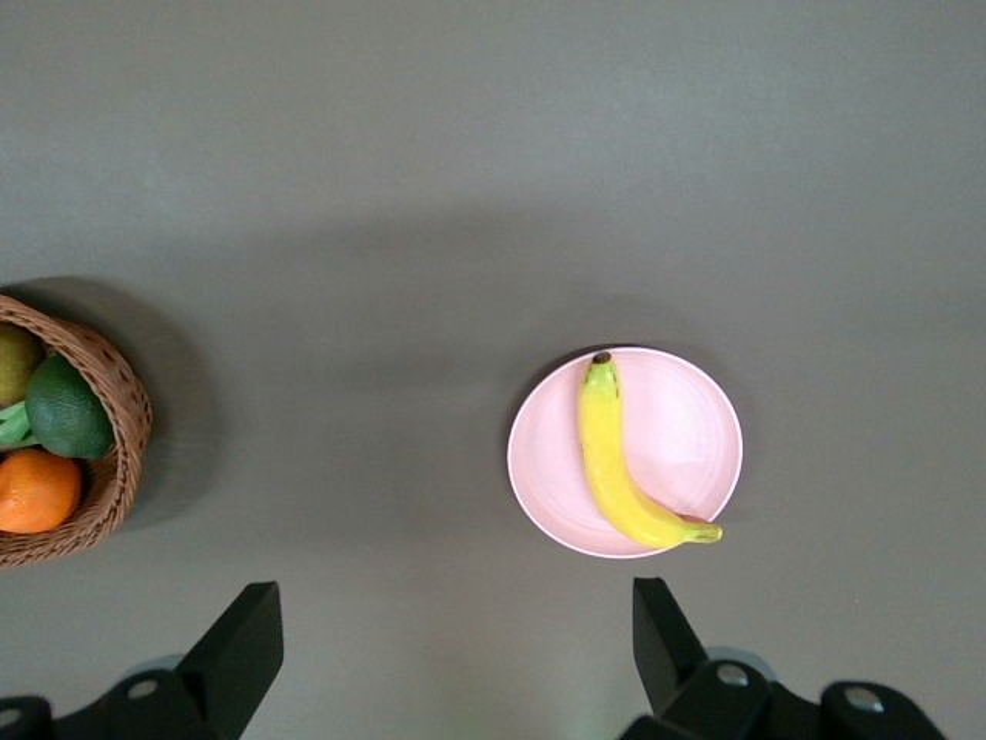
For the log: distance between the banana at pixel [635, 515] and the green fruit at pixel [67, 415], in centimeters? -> Around 48.1 cm, point to point.
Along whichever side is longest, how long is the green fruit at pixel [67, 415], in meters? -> Roughly 0.085 m at its longest.
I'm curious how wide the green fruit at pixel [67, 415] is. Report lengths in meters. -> roughly 0.058 m
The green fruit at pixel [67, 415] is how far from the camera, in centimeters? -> Depth: 48.0 cm.
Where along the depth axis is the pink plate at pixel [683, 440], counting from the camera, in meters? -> Around 0.524 m.
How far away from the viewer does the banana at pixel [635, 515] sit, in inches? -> The banana at pixel [635, 515] sits about 20.5 in away.
